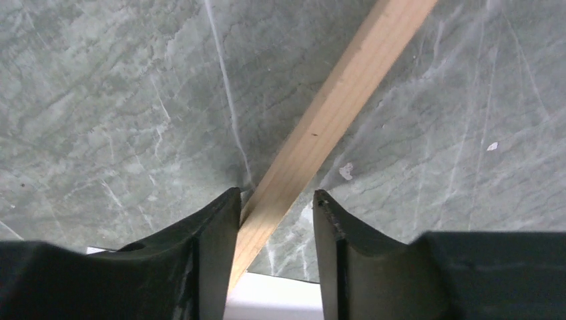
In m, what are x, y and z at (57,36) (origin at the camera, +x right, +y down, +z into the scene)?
(-0.099, -0.053, 0.123)

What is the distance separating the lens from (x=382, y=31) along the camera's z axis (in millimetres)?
110

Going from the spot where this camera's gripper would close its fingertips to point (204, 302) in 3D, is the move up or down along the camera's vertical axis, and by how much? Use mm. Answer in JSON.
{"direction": "down", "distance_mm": 25}

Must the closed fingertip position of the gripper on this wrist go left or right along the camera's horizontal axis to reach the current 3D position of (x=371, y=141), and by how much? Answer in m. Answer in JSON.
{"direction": "right", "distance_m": 0.048}

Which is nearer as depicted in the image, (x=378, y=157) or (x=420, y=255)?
(x=420, y=255)

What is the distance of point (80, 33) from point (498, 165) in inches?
8.36

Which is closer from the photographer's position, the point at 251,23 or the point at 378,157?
the point at 251,23

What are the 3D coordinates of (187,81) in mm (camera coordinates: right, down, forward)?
(-46, -36, 132)

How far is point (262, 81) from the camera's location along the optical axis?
0.437 feet

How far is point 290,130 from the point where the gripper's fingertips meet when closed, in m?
0.034

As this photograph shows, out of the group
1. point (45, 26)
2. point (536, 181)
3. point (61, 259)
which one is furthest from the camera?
point (536, 181)

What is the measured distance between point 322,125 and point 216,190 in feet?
0.228

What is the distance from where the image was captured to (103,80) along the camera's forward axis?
13.1 cm

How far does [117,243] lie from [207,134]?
0.289 ft

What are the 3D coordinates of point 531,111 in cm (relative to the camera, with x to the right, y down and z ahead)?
(12.1, -2.4, 14.2)

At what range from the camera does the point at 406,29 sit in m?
0.111

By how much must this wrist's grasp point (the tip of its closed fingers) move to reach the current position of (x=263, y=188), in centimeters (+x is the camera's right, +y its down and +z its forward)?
(-0.5, -0.5, -1.6)

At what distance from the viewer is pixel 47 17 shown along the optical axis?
0.120m

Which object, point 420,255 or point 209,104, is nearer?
point 420,255

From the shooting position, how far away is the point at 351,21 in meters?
0.124

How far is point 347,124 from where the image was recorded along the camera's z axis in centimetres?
12.2

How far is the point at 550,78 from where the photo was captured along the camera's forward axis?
0.446 feet

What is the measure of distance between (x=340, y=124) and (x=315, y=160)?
0.062 feet

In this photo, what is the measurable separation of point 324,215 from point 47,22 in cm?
14.0

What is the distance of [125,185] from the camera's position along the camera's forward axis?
0.500 ft

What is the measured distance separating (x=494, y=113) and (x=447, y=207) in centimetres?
5.5

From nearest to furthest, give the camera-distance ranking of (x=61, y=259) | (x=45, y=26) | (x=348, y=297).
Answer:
(x=61, y=259) → (x=348, y=297) → (x=45, y=26)
